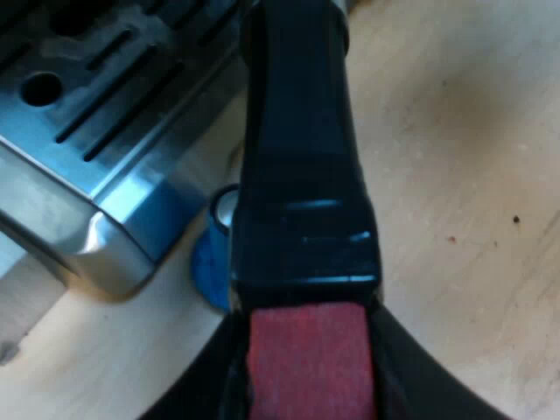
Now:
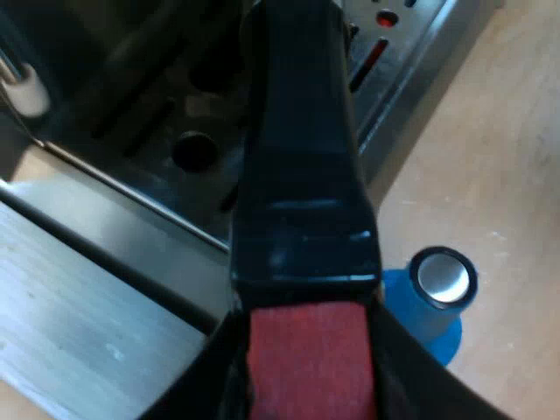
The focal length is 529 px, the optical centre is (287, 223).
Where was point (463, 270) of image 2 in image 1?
hidden
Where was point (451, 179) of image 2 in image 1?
hidden
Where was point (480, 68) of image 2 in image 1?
[364, 38]
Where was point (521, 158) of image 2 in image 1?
[385, 123]
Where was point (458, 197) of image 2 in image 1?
hidden
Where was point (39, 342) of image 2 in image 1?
out of view
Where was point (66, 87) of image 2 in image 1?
out of view
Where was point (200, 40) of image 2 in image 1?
out of view
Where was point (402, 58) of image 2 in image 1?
hidden
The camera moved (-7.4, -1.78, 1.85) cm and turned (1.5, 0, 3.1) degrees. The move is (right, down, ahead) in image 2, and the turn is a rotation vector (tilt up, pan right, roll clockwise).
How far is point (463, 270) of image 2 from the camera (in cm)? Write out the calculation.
Match in image 1: hidden, so can't triangulate
Depth by eye ≈ 18.9 cm
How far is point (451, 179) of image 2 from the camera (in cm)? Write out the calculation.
Match in image 1: hidden, so can't triangulate
Depth by eye ≈ 28.6 cm
